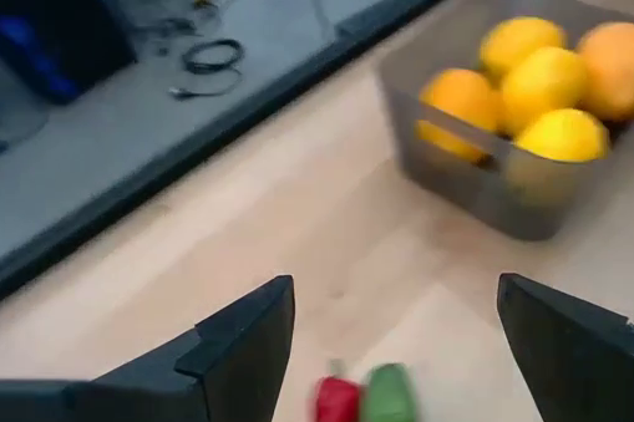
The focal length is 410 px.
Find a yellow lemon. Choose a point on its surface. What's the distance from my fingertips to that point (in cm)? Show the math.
Where the fingertips would meet: at (394, 299), depth ≈ 11.0 cm
Yellow lemon: at (521, 35), depth ≈ 29.4 cm
Forward = object depth - fingertip depth = 29.4 - 11.0 = 18.4 cm
Right of the fingertips ≈ 11.0 cm
Down from the fingertips ≈ -16.1 cm
Total distance = sqrt(forward^2 + right^2 + down^2) = sqrt(18.4^2 + 11.0^2 + (-16.1)^2) = 26.8 cm
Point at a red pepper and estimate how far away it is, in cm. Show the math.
Location: (335, 398)
Opposite edges: (315, 410), (358, 413)
Size in the image = sqrt((358 - 315)^2 + (413 - 410)^2) = 43 px
Real size ≈ 2.0 cm
Distance from the camera = focal length * real size / size in the image = 410 * 2.0 / 43 = 19.1 cm
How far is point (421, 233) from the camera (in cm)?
27.0
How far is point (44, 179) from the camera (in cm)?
160.4
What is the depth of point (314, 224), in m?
0.285
